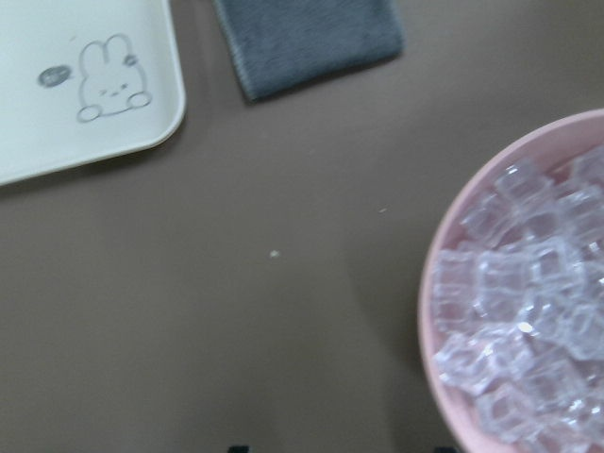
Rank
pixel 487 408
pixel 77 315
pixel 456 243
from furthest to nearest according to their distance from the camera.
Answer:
pixel 77 315 → pixel 456 243 → pixel 487 408

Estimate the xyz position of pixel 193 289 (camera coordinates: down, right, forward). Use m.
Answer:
(0.048, -0.082, 0.326)

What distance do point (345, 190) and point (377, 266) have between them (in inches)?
2.37

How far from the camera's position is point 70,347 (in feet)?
1.086

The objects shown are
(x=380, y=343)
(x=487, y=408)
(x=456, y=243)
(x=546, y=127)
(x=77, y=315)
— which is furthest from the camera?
(x=77, y=315)

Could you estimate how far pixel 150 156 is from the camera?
338 millimetres

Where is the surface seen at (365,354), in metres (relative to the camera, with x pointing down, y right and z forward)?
(0.092, 0.044, 0.310)

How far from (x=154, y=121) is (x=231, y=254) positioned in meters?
0.120

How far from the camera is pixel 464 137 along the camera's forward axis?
316mm

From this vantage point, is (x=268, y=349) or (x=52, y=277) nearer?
(x=268, y=349)

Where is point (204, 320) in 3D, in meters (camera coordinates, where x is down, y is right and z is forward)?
(0.071, -0.073, 0.323)

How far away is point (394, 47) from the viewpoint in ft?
1.042

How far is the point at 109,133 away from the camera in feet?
1.120

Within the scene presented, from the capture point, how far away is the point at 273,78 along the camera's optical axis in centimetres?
32.1

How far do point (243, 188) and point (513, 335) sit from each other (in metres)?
0.205

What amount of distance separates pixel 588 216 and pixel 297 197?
18.3 centimetres

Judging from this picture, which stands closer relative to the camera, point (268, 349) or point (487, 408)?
point (487, 408)

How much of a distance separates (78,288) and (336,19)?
28.1cm

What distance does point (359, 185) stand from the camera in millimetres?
321

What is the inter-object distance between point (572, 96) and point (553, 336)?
6.99 inches

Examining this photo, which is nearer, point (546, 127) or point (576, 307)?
point (546, 127)

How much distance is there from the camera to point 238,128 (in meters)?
0.333

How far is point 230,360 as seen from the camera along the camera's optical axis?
1.045 ft
